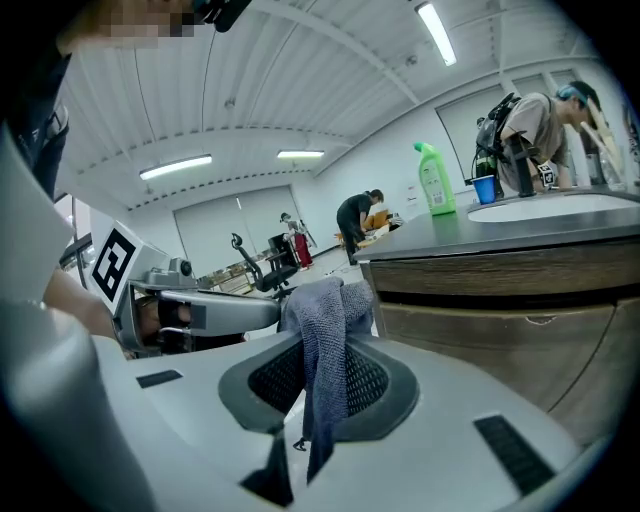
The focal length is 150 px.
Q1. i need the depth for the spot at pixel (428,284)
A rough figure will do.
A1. roughly 18 centimeters

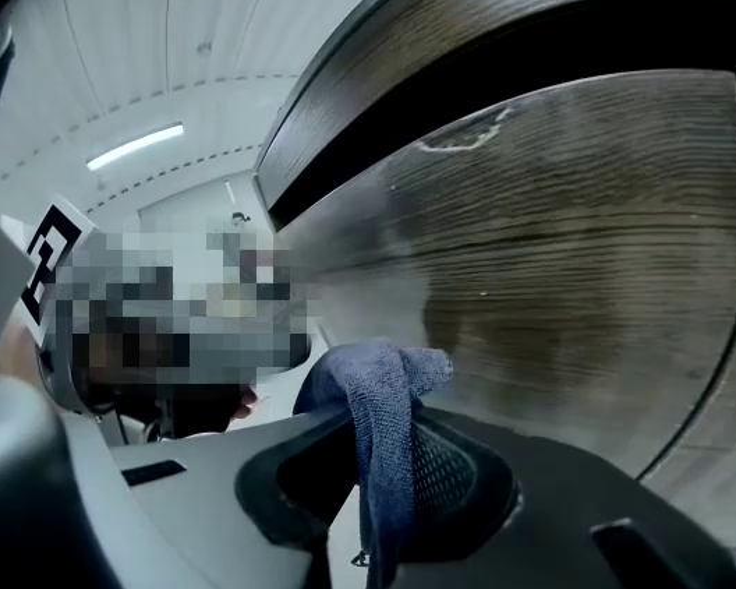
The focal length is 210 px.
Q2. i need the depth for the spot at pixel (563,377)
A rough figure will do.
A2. roughly 9 centimeters

